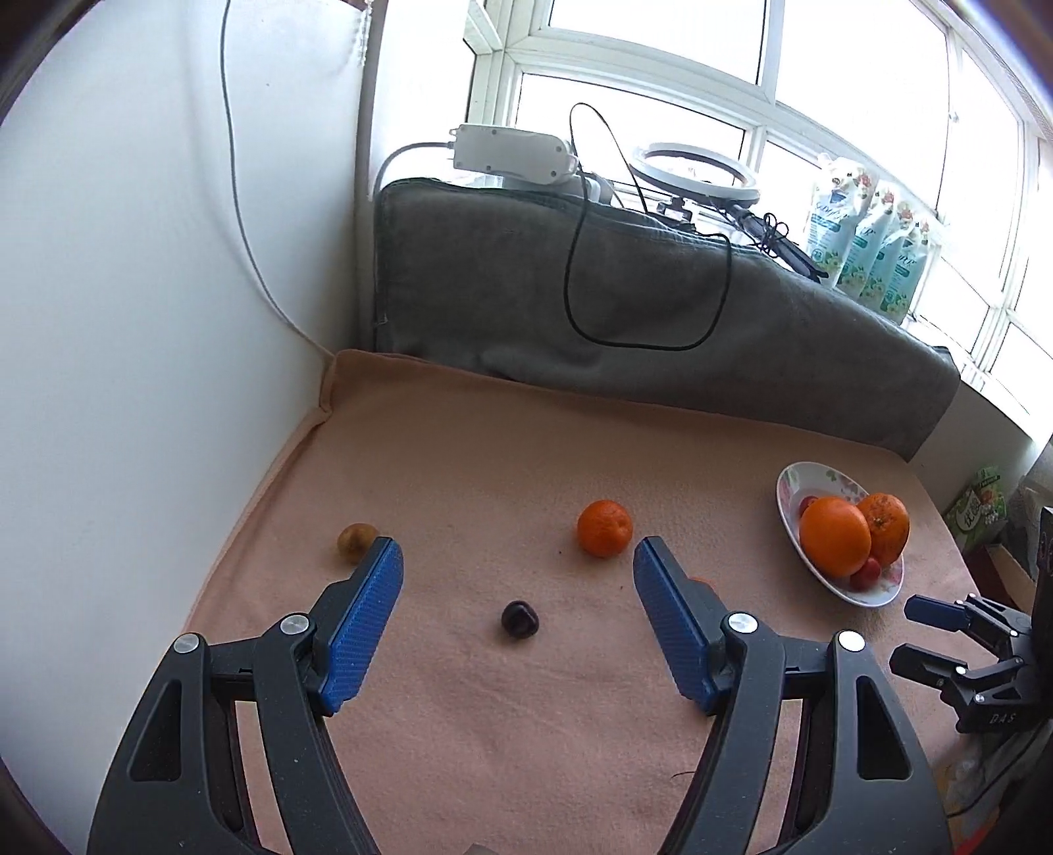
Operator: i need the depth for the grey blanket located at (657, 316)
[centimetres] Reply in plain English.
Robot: Seen from the camera, the grey blanket located at (657, 316) lies at a depth of 35.8 cm.
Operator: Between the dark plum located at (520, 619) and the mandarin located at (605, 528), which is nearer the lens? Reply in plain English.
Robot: Looking at the mandarin located at (605, 528) and the dark plum located at (520, 619), what sits nearer the lens is the dark plum.
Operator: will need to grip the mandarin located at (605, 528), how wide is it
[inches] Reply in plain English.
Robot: The mandarin located at (605, 528) is approximately 1.6 in in width.
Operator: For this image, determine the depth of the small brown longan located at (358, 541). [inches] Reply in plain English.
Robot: The estimated depth of the small brown longan located at (358, 541) from the camera is 9.5 in.
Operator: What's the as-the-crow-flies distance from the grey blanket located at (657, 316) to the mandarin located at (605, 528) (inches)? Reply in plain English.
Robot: As the crow flies, the grey blanket located at (657, 316) to the mandarin located at (605, 528) is 8.3 in.
